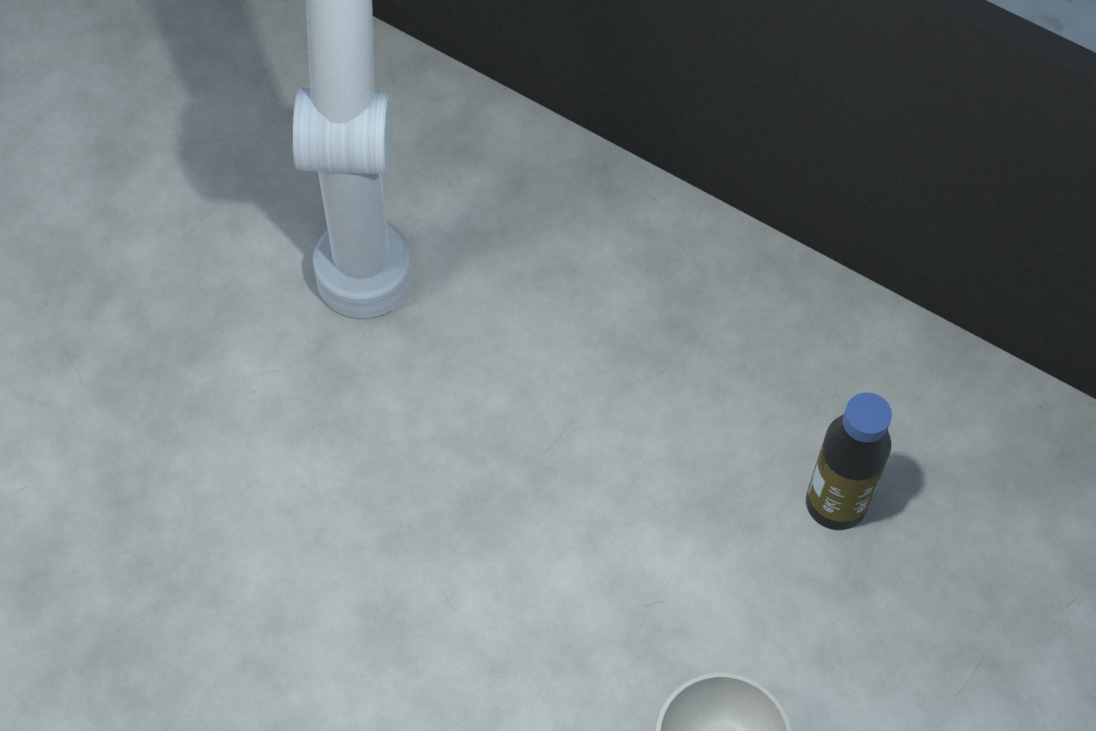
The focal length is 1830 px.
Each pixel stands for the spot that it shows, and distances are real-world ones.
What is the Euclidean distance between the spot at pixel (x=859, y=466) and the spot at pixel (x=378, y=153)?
approx. 0.38m
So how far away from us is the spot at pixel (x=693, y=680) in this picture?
approx. 1.21m
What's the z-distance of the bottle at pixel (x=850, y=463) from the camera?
approx. 1.21m
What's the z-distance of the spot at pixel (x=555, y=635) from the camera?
approx. 1.25m
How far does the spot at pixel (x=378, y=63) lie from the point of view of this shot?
approx. 1.49m
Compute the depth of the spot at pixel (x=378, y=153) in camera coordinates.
approx. 1.20m
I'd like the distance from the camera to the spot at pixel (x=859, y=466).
approx. 1.21m
